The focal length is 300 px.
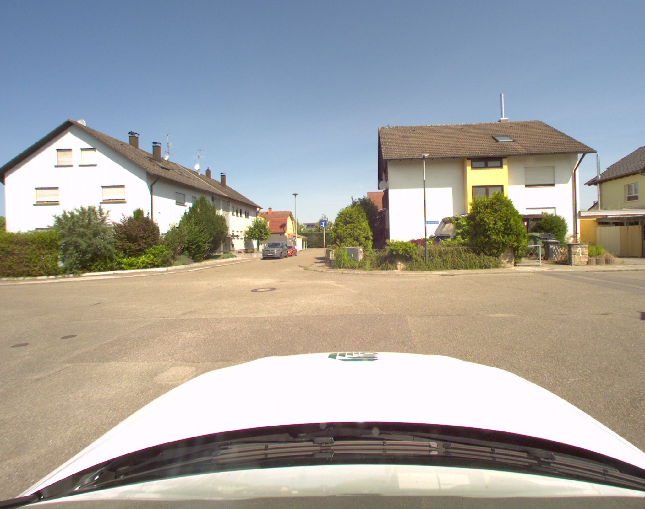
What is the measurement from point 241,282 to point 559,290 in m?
10.2

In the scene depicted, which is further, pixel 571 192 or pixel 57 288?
pixel 571 192

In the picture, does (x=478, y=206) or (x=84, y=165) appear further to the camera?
(x=84, y=165)

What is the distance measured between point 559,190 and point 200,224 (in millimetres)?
25817

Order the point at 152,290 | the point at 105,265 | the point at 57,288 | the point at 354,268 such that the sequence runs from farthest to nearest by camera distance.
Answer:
the point at 105,265 → the point at 354,268 → the point at 57,288 → the point at 152,290

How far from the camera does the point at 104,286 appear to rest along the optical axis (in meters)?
12.3

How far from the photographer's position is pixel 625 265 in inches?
485

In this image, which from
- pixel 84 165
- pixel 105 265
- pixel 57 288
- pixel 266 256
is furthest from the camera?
pixel 266 256

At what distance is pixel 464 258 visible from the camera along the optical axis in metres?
13.4

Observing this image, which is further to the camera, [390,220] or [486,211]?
[390,220]

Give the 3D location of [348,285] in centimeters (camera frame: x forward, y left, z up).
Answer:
(1005, -90, -99)

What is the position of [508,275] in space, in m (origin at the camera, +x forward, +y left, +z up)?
(10.80, -6.95, -0.79)

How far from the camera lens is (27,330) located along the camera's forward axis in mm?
6298

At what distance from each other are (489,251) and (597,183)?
27.4 meters

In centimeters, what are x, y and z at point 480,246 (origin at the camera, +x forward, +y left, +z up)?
(1335, -727, 36)

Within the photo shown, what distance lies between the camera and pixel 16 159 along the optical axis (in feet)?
74.9

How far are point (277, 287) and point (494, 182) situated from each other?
53.9 feet

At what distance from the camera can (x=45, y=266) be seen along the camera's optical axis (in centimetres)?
1646

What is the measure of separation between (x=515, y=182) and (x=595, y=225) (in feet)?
20.0

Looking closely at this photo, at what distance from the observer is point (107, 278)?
16.0 meters

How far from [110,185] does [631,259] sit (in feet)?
106

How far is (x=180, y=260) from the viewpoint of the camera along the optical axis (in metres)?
21.6

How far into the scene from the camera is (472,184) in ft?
62.0
